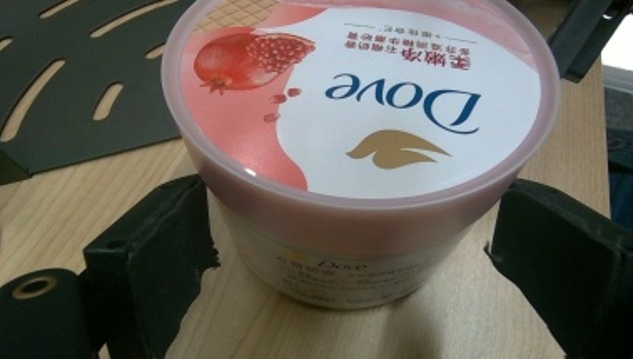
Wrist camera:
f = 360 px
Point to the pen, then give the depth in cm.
Not visible

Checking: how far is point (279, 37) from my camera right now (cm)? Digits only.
8.3

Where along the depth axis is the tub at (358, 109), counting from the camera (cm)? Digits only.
7.2

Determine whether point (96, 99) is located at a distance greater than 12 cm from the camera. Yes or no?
Yes

